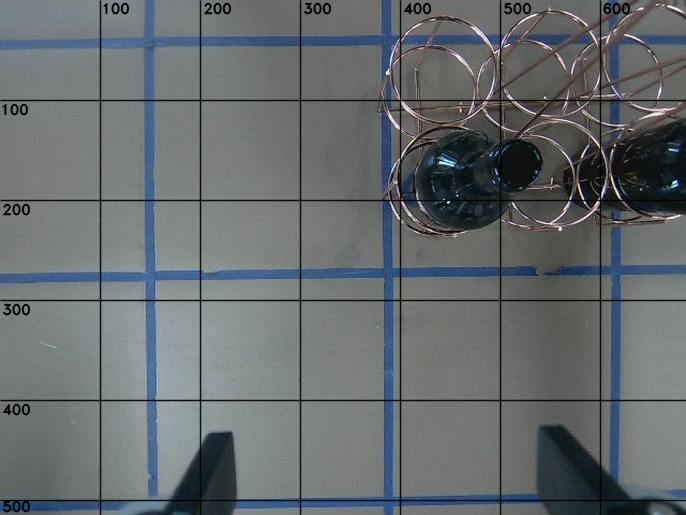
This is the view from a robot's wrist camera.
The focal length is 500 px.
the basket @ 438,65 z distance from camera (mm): 511
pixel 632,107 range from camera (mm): 514
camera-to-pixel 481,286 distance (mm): 515
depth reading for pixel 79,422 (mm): 511
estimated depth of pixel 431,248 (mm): 514
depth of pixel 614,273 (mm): 517
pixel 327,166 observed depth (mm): 511
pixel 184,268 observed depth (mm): 510
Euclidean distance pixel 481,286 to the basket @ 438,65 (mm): 232
